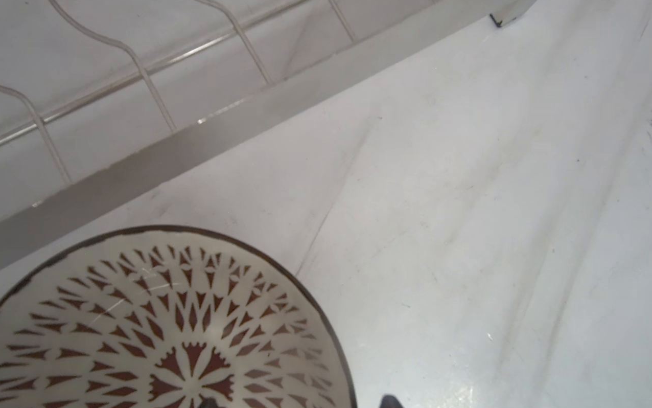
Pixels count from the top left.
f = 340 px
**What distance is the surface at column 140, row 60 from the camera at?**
6.2 inches

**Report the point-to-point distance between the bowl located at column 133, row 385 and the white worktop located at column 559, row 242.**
8.2 inches

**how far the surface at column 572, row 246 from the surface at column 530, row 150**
2.0 inches

